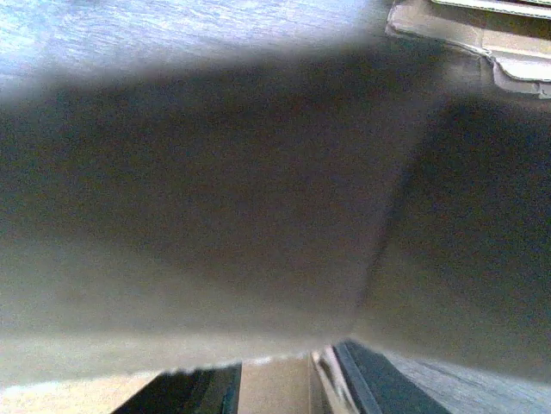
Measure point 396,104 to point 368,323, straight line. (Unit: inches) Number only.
5.3

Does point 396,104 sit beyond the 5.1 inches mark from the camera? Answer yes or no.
yes

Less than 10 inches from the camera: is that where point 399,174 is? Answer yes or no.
yes

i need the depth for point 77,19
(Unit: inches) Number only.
11.3

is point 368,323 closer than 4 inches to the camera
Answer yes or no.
no

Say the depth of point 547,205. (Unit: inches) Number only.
6.9

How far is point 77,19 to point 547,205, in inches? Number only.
14.5

